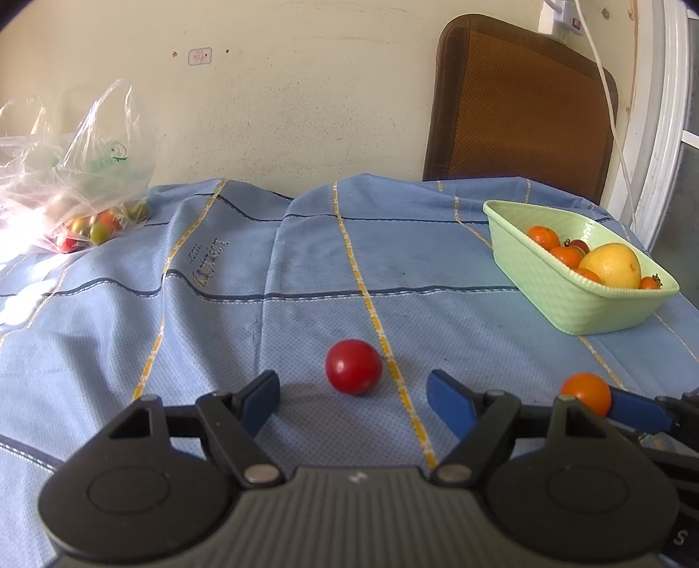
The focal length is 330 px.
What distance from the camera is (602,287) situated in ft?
0.53

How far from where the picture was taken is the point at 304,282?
0.789ft

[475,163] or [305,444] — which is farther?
[475,163]

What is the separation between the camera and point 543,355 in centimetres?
18.7

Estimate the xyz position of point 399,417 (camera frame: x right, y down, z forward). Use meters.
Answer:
(0.020, 0.056, 0.148)

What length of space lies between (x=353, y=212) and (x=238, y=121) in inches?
8.00

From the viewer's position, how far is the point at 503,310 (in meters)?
0.23

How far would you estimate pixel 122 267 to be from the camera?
0.24m

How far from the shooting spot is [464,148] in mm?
402

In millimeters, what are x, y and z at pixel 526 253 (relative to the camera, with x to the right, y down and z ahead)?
(129, -36, 222)

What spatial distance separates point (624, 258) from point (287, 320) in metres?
0.26

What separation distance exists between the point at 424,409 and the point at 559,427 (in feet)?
0.29

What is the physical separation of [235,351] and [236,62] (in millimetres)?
370

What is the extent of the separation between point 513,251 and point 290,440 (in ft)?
0.72

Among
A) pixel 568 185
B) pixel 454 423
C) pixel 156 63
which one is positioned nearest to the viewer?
pixel 454 423

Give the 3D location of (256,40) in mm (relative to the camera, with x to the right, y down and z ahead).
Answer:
(-128, -329, 300)

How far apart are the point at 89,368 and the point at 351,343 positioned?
6.11 inches

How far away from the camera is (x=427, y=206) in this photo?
390 mm

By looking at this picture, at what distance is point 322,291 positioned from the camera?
0.759ft

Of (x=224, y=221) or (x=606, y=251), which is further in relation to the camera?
(x=224, y=221)

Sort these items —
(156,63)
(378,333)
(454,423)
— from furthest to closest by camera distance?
(156,63) → (378,333) → (454,423)

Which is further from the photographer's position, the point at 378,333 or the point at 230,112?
the point at 230,112

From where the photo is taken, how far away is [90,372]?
137 mm
